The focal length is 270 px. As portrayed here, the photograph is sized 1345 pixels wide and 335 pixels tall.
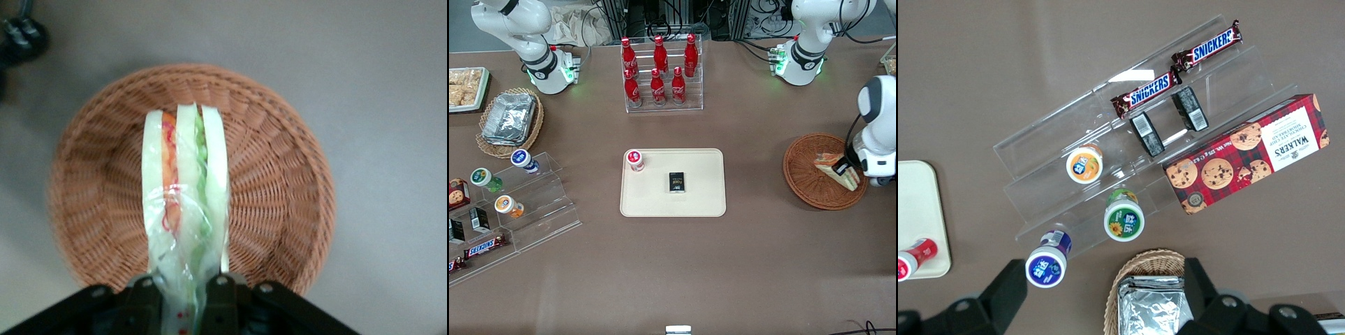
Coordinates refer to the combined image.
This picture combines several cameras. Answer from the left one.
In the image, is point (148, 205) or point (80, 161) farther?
point (80, 161)

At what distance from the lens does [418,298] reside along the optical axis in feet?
1.097

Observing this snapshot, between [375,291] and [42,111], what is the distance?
460mm

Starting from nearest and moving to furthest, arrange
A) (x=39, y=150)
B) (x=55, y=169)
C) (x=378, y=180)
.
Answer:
(x=55, y=169) < (x=378, y=180) < (x=39, y=150)

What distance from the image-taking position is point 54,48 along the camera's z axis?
0.302m

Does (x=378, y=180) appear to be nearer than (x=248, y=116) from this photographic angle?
No

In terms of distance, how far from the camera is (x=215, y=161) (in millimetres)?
134

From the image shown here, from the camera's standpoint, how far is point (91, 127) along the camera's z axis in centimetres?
26.5

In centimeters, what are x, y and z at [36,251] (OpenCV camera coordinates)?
(-25.1, 10.7, 35.8)

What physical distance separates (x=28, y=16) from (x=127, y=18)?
0.357ft

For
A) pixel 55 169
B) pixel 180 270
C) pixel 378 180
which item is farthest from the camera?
pixel 378 180

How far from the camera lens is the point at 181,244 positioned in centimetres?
12.0

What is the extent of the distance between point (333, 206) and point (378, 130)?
0.356ft

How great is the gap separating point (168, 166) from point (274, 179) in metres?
0.189

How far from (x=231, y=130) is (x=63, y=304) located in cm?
22.0

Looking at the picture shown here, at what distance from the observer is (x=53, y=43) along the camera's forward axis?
0.985ft

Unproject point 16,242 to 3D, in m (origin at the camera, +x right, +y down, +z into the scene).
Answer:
(-0.276, 0.095, 0.357)

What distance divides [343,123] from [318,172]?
0.083 meters

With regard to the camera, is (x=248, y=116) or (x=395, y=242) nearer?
(x=248, y=116)

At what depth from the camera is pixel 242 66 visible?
0.292m

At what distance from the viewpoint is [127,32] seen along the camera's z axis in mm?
293

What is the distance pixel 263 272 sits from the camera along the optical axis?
12.56 inches

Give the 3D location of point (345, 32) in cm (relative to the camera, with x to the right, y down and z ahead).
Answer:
(12.4, -14.3, 27.8)
